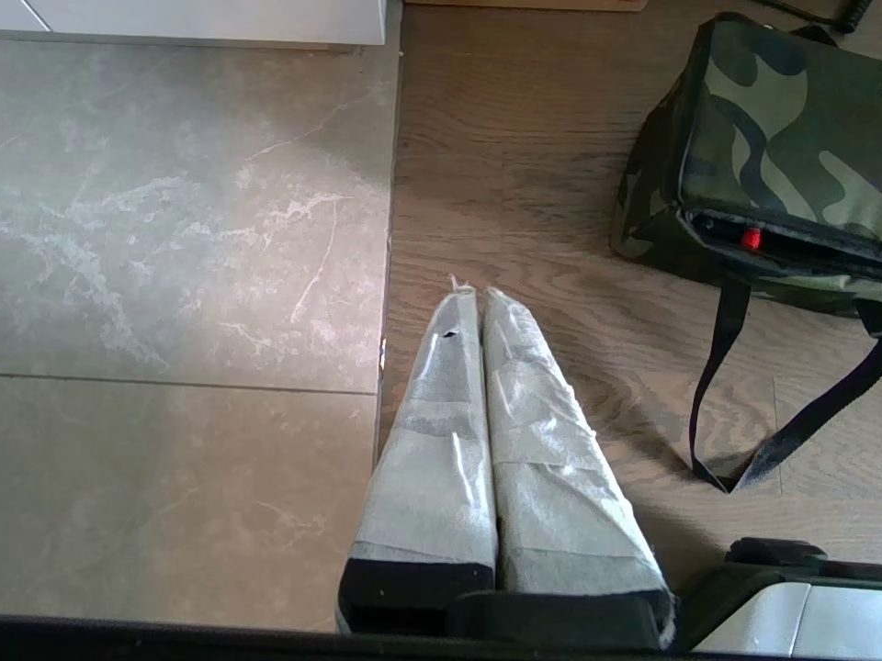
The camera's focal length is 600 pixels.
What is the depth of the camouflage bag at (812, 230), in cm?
57.4
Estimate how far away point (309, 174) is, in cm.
71.0
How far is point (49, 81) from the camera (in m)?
0.727
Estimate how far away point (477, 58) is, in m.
0.746
